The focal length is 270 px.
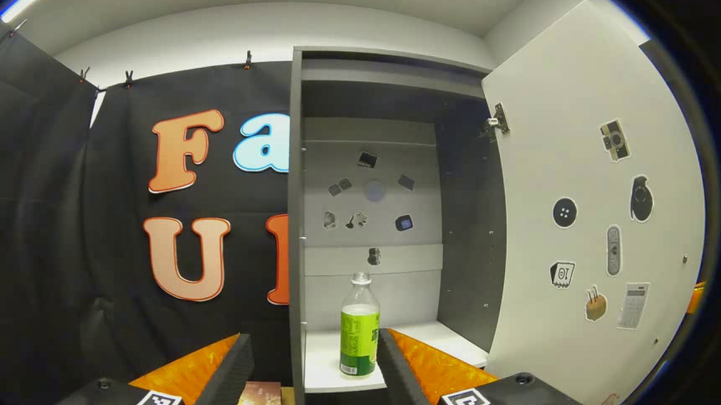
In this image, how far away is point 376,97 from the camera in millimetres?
538

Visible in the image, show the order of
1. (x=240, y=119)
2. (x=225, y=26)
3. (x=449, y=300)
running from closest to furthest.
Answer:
(x=449, y=300)
(x=240, y=119)
(x=225, y=26)

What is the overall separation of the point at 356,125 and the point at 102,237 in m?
1.03

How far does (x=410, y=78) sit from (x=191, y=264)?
86.4cm

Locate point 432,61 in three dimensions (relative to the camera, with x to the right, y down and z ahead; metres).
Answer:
(0.162, -0.327, 0.470)

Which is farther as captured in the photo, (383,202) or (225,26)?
(225,26)

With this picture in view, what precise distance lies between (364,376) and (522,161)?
19.75 inches

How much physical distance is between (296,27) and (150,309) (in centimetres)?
177.7

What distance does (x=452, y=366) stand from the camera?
0.10 meters

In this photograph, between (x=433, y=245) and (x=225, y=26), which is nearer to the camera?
(x=433, y=245)

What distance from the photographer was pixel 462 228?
62.0 centimetres

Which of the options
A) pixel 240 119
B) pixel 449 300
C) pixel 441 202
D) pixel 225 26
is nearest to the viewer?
pixel 449 300

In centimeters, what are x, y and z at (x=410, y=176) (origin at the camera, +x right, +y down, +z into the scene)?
(14.1, -8.1, 73.5)

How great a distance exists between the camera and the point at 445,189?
0.70 m

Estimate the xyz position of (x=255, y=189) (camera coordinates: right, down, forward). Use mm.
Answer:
(-333, -50, 807)

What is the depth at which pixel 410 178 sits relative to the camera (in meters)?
0.73

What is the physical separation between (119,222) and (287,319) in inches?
30.38

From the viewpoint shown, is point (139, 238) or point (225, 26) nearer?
point (139, 238)

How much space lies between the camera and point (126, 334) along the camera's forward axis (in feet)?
2.02

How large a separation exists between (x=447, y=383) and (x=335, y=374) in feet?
1.32

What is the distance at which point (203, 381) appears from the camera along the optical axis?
0.08 metres

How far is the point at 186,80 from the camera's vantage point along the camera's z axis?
844 millimetres

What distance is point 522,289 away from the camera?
38.0cm
